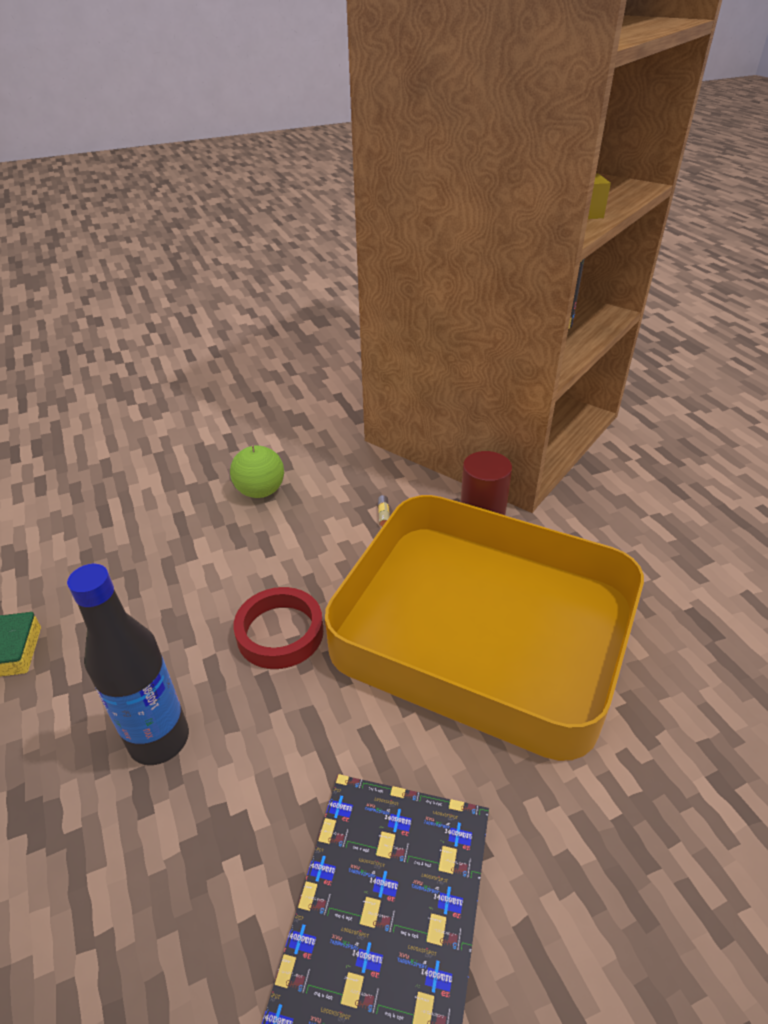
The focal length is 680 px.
Operator: Depth of the spot at pixel <499, 712> from the viewer in cm? Format: JSON
Robot: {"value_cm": 63.8}
Operator: Checking: how far is the spot at pixel <349, 664> from my camera right now in cm? Format: JSON
Robot: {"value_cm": 70.7}
Operator: Which of these is closer to the viewer: the bin at <489, 623> or the battery at <383, 509>? Format: JSON
Robot: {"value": "bin"}
